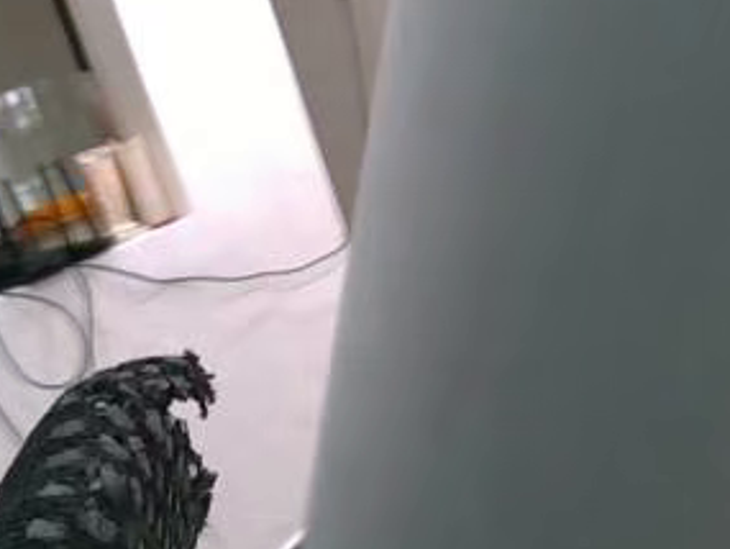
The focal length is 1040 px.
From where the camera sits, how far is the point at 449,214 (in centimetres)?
5.9

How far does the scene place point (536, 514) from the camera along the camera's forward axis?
59mm

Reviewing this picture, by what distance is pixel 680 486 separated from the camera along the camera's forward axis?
0.06m

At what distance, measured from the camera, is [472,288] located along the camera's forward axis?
0.193ft

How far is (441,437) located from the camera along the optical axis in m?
0.06

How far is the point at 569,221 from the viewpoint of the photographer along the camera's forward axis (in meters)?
0.06

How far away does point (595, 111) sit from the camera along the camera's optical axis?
0.174 ft

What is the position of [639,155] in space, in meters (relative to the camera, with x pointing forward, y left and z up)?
(0.052, -0.014, 0.006)

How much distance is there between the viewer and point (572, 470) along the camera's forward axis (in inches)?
2.27

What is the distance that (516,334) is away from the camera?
0.06 meters

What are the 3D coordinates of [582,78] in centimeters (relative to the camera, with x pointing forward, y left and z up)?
(5.3, -1.1, 1.0)

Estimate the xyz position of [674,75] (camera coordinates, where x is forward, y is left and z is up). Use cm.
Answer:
(5.1, -1.5, 0.9)
